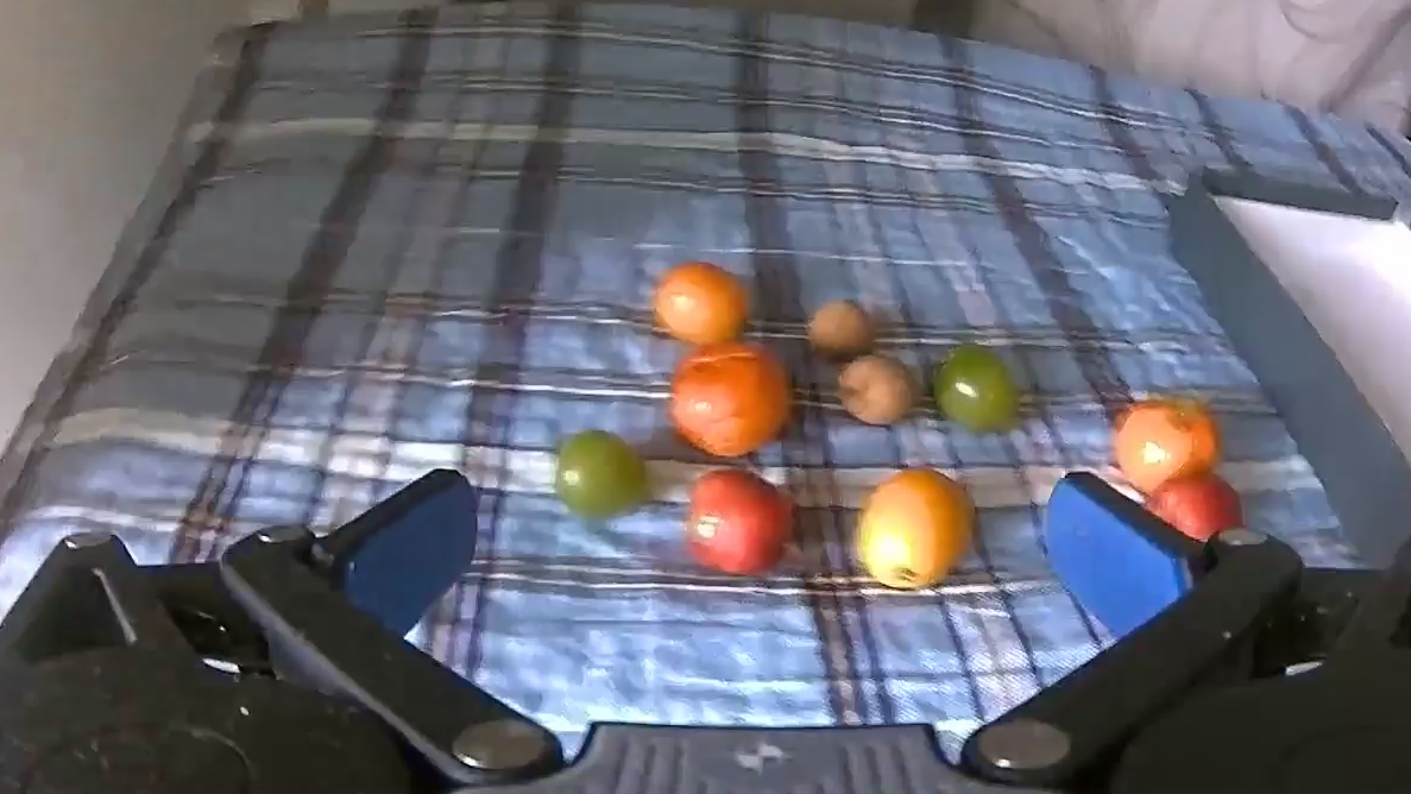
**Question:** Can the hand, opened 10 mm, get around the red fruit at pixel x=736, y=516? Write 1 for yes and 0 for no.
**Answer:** 0

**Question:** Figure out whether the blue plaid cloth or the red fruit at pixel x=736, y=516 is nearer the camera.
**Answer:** red fruit

